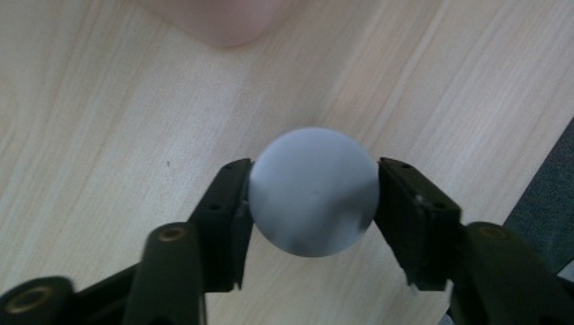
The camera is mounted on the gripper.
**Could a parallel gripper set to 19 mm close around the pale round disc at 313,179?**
No.

